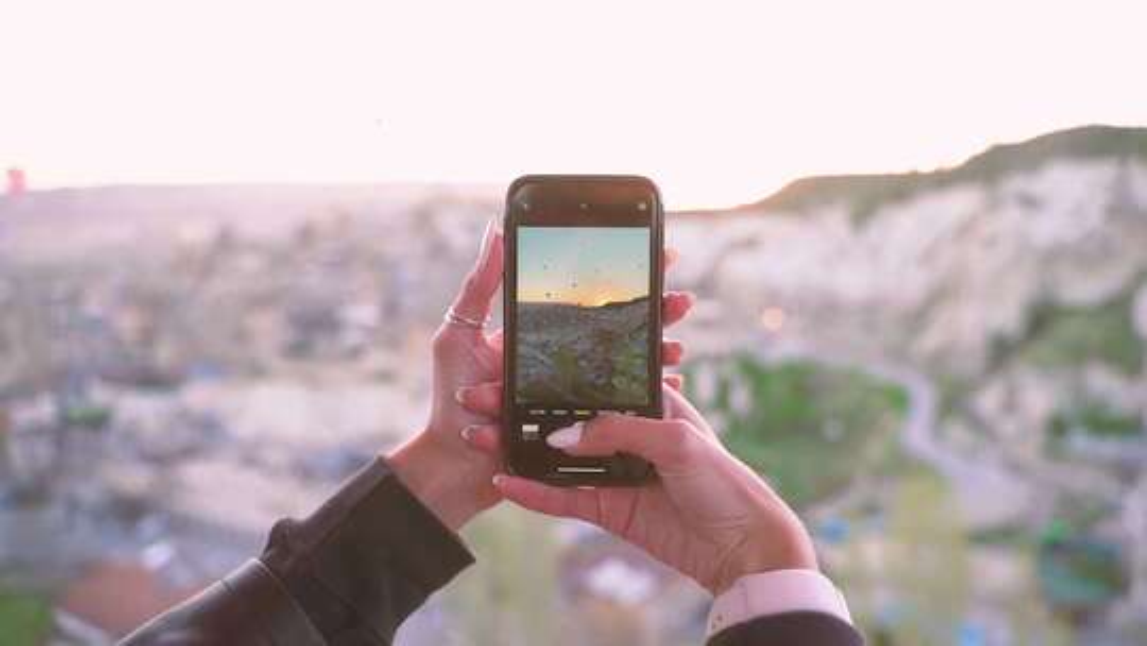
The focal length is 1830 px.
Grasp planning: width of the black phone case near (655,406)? 7.3 centimeters
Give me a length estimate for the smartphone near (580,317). 15.5 centimeters
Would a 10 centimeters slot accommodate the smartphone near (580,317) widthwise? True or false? true
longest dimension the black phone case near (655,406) 14.8 centimeters
